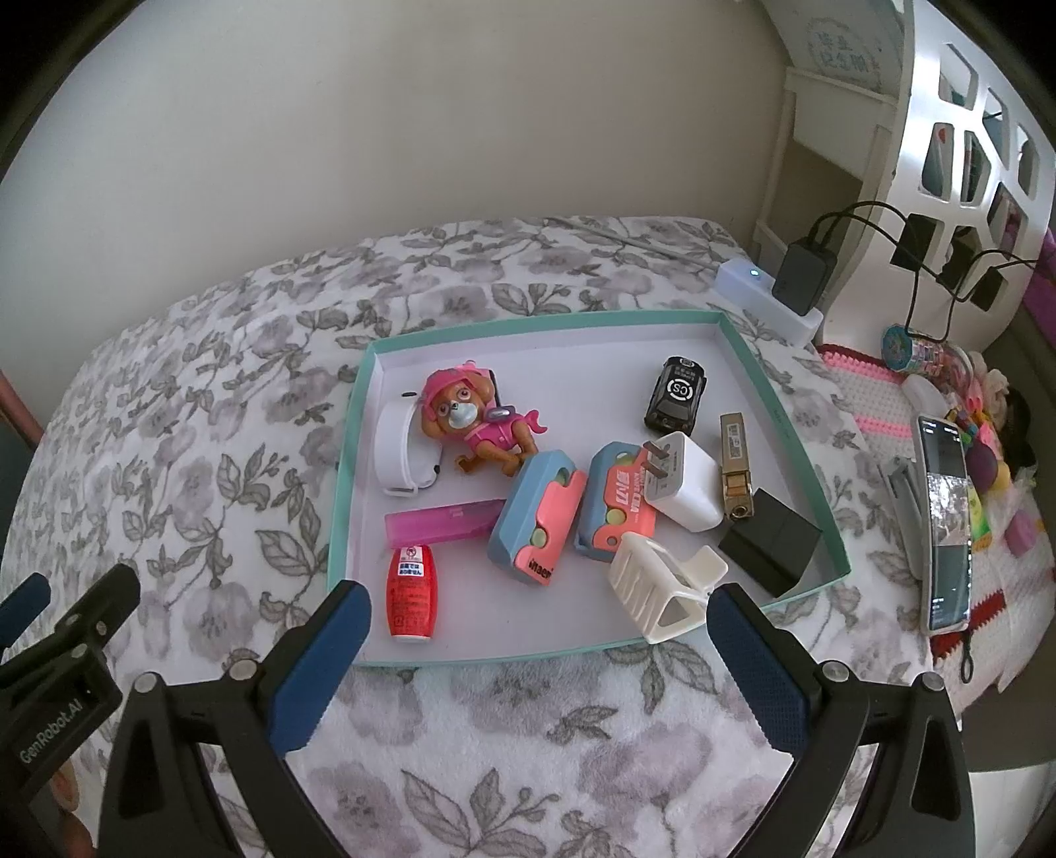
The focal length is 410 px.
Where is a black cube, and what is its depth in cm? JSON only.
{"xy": [769, 540], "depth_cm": 19.7}
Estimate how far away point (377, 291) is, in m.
0.382
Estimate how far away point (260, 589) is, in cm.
21.8
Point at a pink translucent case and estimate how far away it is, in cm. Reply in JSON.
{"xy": [445, 519], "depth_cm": 21.6}
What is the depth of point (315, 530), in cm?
24.2
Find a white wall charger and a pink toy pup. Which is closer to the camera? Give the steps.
White wall charger: pixel (683, 485), depth ≈ 19.7 cm
Pink toy pup: pixel (476, 419), depth ≈ 23.5 cm
Comparison: 19.7 < 23.5
Closer: white wall charger
